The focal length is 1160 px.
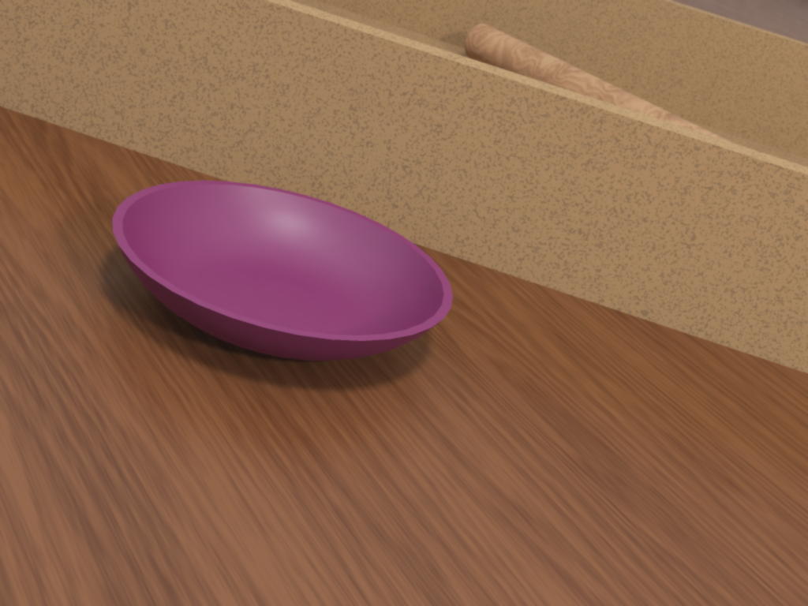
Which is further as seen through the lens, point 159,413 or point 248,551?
point 159,413

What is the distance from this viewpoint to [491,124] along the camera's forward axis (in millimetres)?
443

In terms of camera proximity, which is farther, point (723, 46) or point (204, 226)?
point (723, 46)

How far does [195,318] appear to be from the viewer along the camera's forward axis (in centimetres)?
32.7

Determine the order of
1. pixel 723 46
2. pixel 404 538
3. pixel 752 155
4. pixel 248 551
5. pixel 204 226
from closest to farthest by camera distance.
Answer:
1. pixel 248 551
2. pixel 404 538
3. pixel 204 226
4. pixel 752 155
5. pixel 723 46

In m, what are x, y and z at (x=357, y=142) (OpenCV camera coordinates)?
(-0.018, -0.063, 0.455)

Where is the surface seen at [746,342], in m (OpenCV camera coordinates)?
(0.136, 0.015, 0.458)

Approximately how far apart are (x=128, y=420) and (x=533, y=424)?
126mm

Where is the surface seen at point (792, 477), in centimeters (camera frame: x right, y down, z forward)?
(12.6, 5.7, 37.5)

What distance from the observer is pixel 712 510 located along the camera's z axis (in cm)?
34.2

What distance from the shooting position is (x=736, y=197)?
438 millimetres

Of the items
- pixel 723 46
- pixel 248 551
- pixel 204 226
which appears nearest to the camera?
pixel 248 551

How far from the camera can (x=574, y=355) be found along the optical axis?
0.413 meters

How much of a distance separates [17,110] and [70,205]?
9.0cm

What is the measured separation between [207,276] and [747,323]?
0.705ft

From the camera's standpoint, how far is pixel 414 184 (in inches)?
18.01

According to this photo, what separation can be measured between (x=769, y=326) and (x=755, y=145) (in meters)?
0.377

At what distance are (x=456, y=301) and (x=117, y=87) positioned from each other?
0.164m

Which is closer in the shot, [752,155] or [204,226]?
[204,226]

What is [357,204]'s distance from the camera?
465mm

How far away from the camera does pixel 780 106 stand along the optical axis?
2.616 feet

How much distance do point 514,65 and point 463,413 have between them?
0.445 metres

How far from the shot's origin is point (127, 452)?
0.288 m
